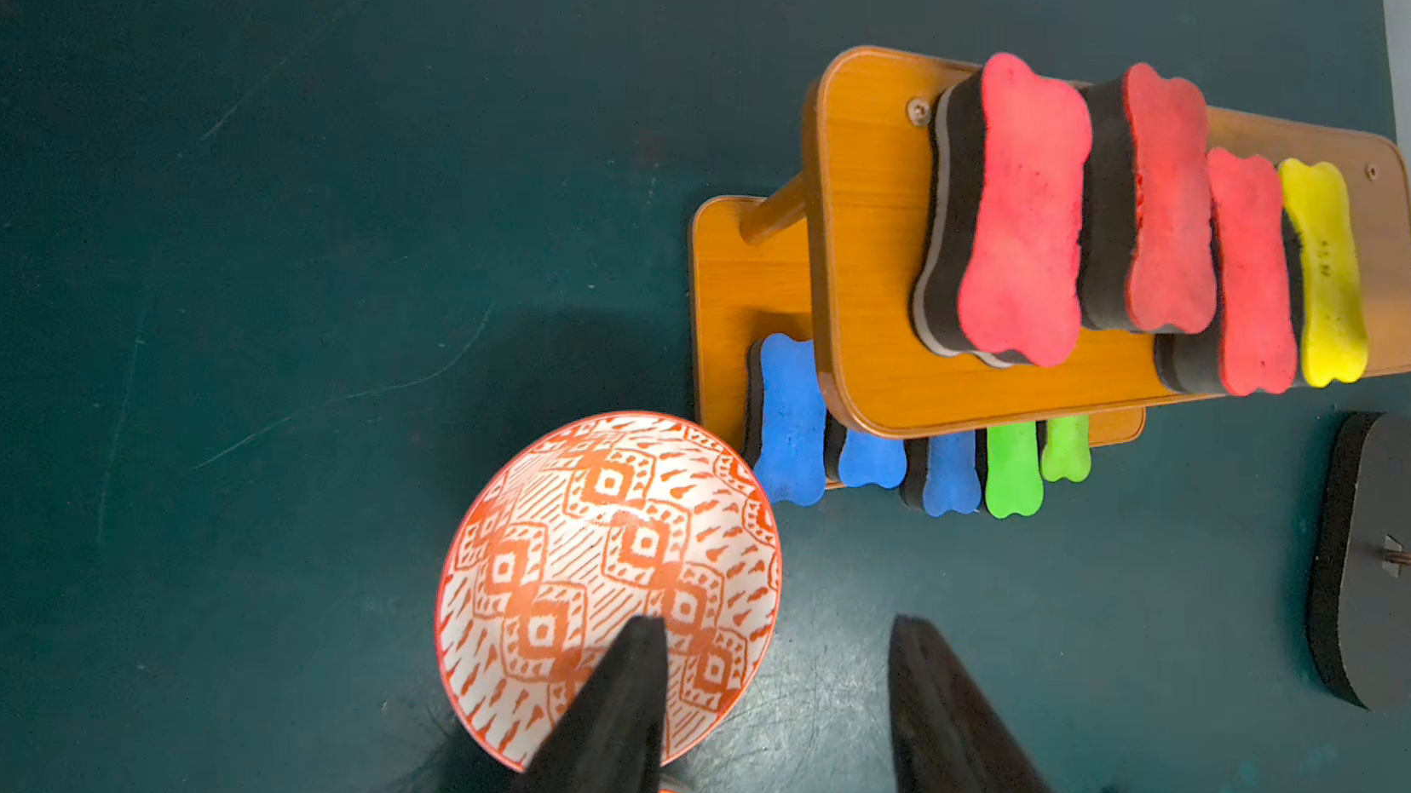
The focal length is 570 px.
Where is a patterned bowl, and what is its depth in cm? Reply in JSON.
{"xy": [621, 524], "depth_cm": 23.9}
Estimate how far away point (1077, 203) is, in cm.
14.6
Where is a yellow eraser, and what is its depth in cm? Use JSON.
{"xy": [1314, 183], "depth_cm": 18.6}
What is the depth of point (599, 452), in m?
0.223
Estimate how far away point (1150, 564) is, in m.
0.374
